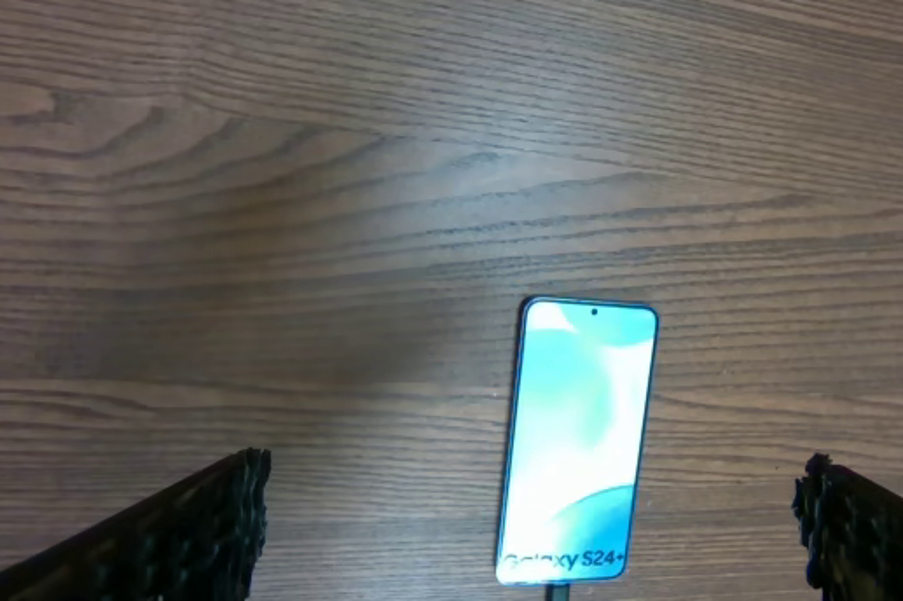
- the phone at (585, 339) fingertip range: 204 mm.
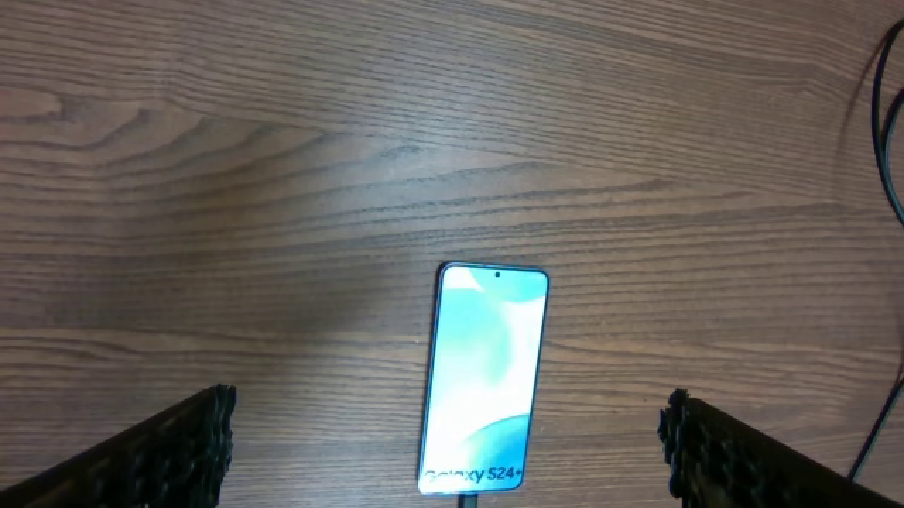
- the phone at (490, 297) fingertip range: 204 mm.
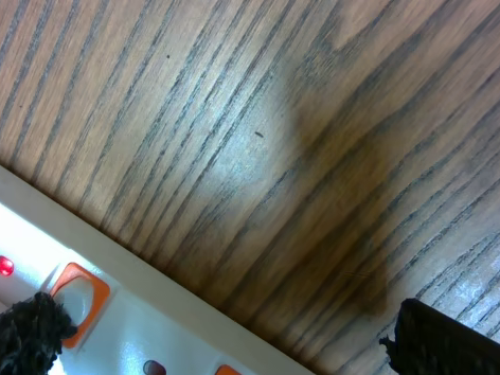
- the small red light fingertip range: 69 mm.
